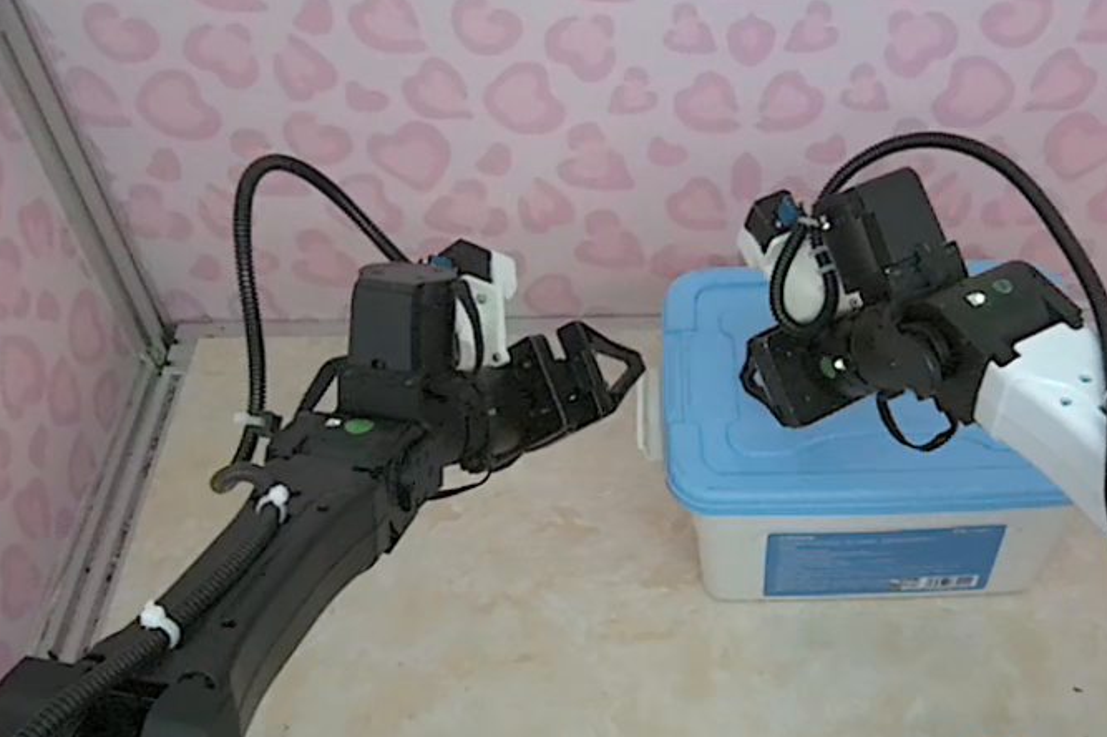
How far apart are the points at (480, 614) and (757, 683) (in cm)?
23.7
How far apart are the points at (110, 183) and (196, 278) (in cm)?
12.6
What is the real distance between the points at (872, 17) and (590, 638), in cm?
55.8
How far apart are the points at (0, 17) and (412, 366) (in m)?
0.542
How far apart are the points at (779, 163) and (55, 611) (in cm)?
74.9
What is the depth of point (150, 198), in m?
1.150
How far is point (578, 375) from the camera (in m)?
0.803
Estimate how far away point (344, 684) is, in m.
0.985
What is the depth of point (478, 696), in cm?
98.3
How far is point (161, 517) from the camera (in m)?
1.100
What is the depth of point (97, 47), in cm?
102.7
